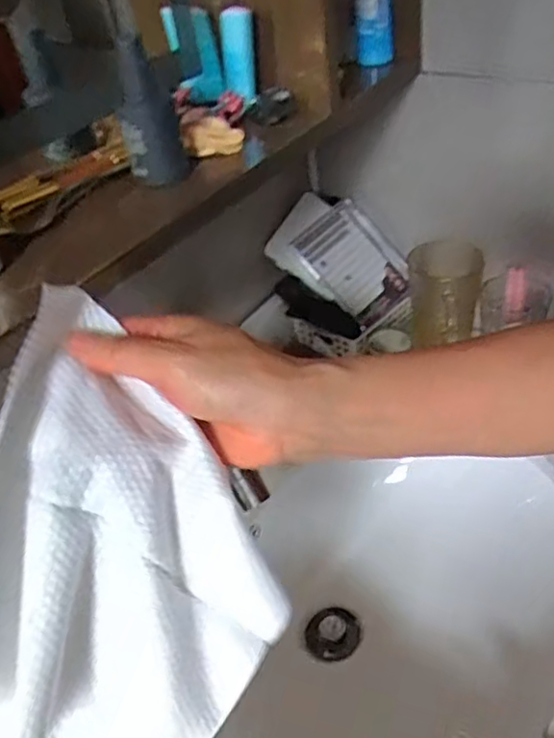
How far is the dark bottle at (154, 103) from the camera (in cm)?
45.1
